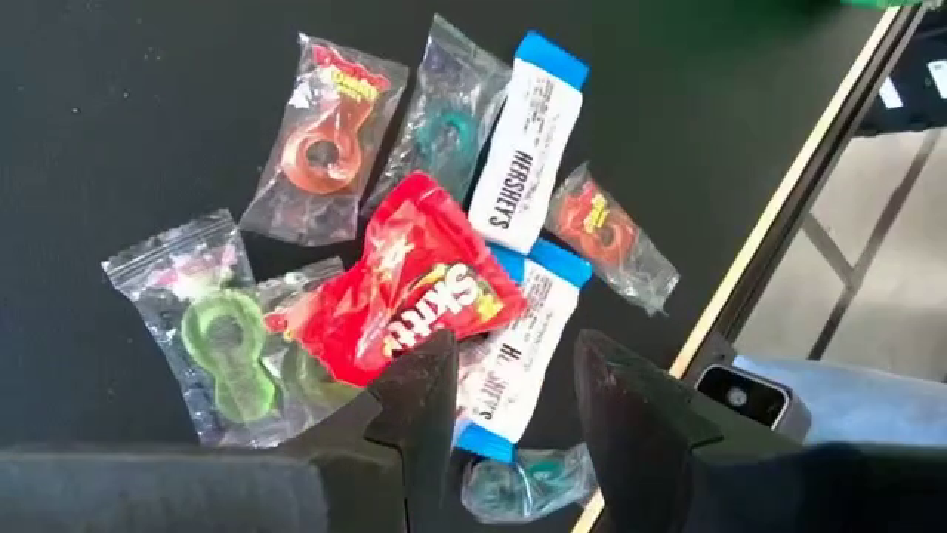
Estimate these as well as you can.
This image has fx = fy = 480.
how far forward must the claw go to be level with the blue-and-white bar seen at column 509, row 348
I need it in cm. Round it.
8 centimetres

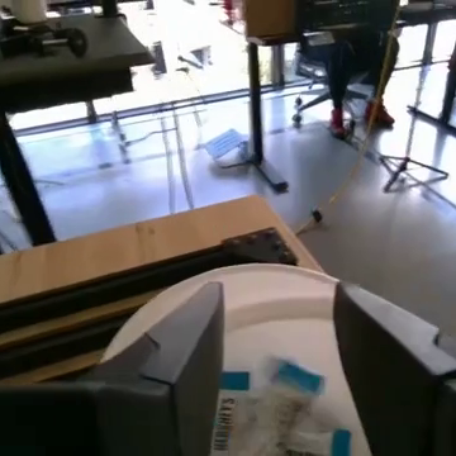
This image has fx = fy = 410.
how far forward must the claw go to be level with the white bowl seen at column 251, row 310
I need it in cm. Round it.
13 centimetres

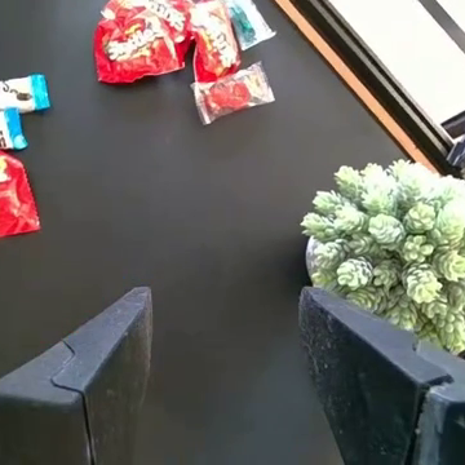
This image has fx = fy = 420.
how far forward must the claw go to be level with the spiky plant seen at column 413, row 252
I need it in cm. Round it.
15 centimetres

